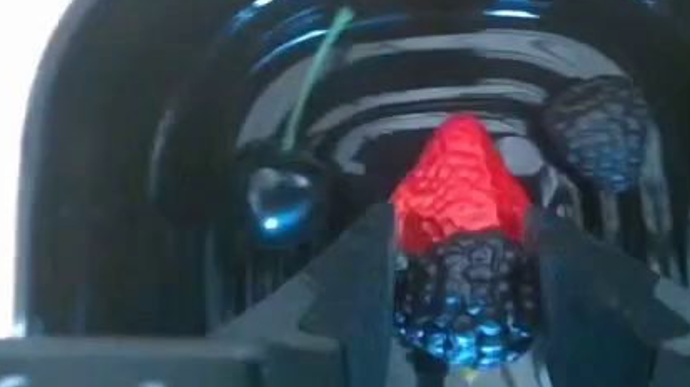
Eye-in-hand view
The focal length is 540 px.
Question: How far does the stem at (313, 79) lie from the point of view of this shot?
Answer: I'd say 12.8 centimetres.

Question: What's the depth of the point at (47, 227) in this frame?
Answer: Close to 9.7 centimetres.

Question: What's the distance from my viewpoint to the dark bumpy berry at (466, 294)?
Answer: It's roughly 9.5 centimetres from the lens.

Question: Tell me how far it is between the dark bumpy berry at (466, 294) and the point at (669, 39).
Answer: About 7.2 centimetres apart.

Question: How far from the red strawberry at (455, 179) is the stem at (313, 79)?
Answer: I'd say 4.3 centimetres.

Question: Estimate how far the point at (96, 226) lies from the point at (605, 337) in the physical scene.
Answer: ~8.8 centimetres

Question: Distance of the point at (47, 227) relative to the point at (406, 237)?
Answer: 6.2 centimetres

